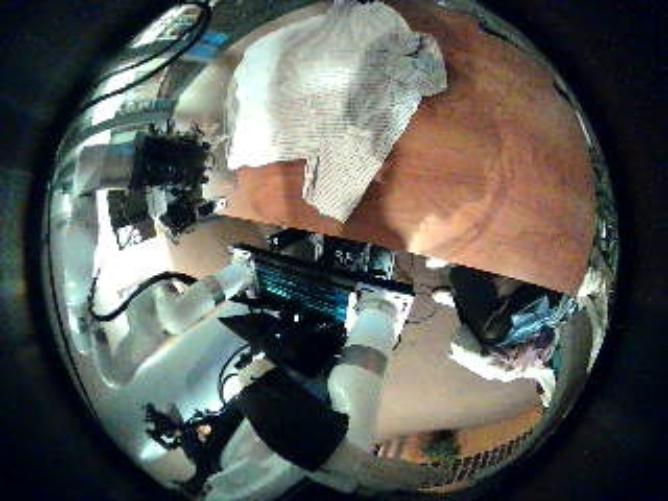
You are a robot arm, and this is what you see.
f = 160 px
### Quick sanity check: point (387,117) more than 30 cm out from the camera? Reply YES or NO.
NO

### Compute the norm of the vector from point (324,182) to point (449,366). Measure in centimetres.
187.1 cm

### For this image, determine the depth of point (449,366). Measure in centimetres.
101.2 cm

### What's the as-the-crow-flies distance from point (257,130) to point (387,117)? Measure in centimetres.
23.5 cm

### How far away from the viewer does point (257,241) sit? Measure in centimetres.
151.7 cm

